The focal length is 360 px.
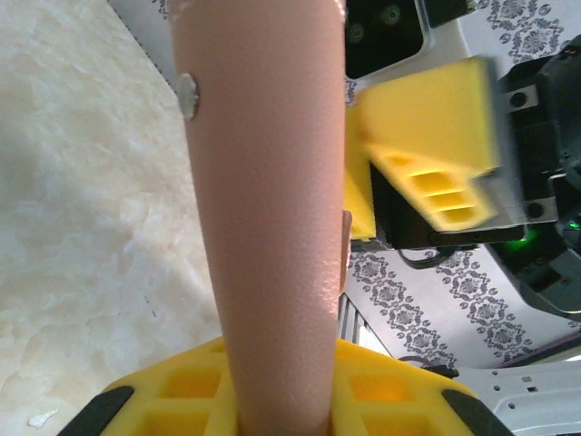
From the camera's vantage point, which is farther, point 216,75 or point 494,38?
point 494,38

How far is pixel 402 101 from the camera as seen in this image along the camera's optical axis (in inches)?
3.69

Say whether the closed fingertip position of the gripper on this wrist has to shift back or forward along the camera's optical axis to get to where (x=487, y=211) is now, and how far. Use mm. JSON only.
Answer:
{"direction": "forward", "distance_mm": 18}

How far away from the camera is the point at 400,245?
0.527 feet

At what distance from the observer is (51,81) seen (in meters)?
0.363

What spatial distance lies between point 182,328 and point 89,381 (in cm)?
9.8

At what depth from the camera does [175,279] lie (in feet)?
1.159

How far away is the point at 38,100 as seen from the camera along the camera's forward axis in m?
0.335

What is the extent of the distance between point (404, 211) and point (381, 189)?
14mm

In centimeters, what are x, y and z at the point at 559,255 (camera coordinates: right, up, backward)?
(16.1, -2.0, -20.6)

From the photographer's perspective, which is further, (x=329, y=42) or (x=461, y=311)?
(x=461, y=311)

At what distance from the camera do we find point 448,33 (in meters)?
0.157

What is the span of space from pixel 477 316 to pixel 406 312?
12.5cm

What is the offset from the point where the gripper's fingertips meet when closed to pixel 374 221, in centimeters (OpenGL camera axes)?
(3.7, 3.4, -5.5)

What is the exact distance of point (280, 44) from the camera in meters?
0.042

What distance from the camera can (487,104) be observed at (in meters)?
0.095

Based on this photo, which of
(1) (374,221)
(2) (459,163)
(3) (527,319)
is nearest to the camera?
(2) (459,163)

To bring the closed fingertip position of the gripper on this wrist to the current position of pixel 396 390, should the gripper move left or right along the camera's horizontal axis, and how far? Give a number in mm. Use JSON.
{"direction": "right", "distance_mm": 21}

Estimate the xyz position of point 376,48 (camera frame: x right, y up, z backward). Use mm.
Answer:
(44, 83, -170)

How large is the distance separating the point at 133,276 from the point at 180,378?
10.52 inches

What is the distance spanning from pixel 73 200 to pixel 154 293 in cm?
10.7

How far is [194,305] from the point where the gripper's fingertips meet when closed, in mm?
280

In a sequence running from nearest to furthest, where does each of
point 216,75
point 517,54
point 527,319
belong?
point 216,75 < point 517,54 < point 527,319

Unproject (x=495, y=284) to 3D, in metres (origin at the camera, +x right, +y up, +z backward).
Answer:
(0.375, -0.113, -0.629)

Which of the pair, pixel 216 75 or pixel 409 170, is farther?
pixel 409 170

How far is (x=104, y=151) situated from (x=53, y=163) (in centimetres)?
6.8

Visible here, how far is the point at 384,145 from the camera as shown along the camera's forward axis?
0.093 meters
